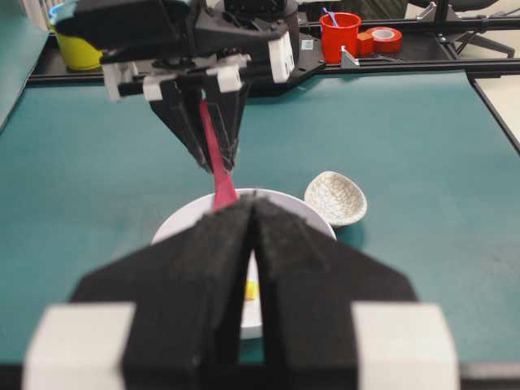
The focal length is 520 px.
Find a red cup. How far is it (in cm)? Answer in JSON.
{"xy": [339, 36], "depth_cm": 77.0}
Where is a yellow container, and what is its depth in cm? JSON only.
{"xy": [77, 49], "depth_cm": 76.7}
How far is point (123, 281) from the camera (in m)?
0.066
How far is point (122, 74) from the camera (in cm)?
32.6
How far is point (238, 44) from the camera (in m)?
0.304
